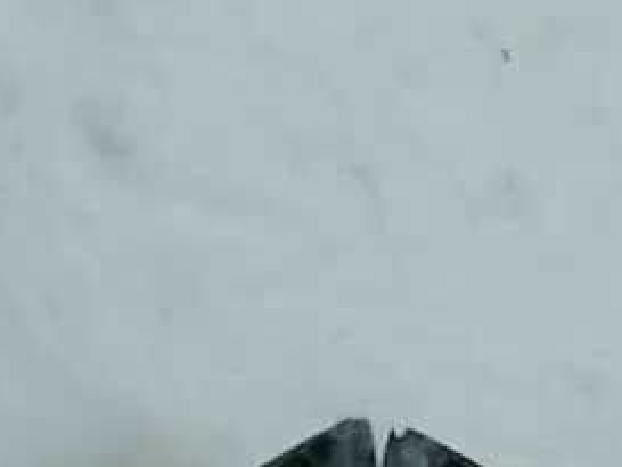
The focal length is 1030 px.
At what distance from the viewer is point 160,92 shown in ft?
0.749

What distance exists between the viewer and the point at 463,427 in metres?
0.214

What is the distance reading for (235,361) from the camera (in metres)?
0.213

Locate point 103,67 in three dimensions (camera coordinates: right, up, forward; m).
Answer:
(-0.044, 0.035, 0.229)

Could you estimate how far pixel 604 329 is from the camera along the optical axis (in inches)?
8.76

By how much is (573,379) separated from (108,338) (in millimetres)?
98

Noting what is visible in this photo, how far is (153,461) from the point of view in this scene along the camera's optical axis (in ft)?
0.677

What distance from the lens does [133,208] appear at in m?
0.220

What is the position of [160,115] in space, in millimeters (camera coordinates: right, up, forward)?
(-32, 25, 227)

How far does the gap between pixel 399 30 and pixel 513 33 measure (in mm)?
27

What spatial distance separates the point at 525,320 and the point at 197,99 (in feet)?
0.281

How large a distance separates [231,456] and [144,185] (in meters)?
0.059

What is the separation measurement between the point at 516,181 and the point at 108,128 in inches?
3.51

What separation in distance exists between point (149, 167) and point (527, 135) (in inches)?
3.31

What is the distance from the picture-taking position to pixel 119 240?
21.8cm

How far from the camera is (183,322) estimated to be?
215 mm

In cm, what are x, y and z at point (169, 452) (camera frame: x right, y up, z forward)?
(-2.8, -4.3, 20.7)

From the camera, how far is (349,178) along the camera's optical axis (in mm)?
227
